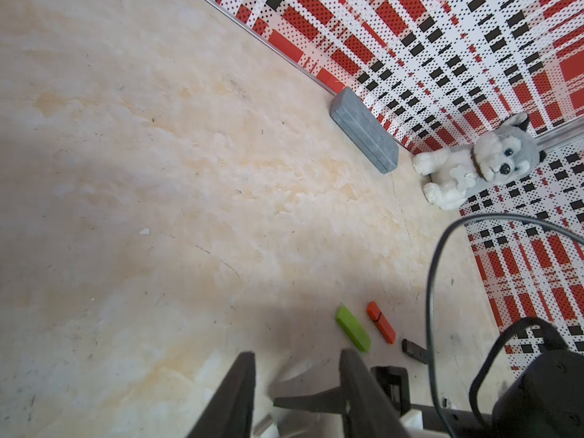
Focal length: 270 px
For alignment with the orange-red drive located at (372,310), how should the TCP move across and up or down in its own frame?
10.1 cm to the right and 17.9 cm down
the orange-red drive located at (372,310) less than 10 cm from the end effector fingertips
nope
